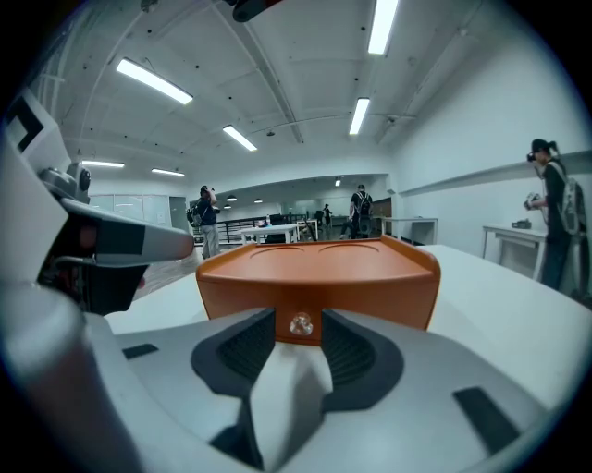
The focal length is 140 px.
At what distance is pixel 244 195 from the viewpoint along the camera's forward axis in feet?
18.72

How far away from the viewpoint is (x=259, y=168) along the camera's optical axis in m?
4.42

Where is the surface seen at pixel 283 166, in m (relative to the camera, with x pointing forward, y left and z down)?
(4.294, 0.460, -2.424)

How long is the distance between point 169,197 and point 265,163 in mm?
3969

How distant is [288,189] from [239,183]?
201.6 centimetres

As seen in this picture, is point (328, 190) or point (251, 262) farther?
point (328, 190)

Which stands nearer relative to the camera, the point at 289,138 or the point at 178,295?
the point at 178,295

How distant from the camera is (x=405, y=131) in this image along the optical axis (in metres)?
2.48

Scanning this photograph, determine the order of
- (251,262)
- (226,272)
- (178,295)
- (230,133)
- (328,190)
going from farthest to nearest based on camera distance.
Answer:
(328,190), (230,133), (178,295), (251,262), (226,272)

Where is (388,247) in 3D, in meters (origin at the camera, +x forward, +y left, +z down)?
(0.179, -0.129, 0.010)

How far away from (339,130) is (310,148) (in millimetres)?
1070

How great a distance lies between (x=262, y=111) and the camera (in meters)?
2.60

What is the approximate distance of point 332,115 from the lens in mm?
2486

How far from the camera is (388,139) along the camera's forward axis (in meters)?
3.19

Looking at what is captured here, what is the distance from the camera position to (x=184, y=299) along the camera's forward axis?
8.10 inches

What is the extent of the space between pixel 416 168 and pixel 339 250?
159.02 inches

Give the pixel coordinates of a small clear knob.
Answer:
(301, 323)

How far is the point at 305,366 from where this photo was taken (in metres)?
0.10
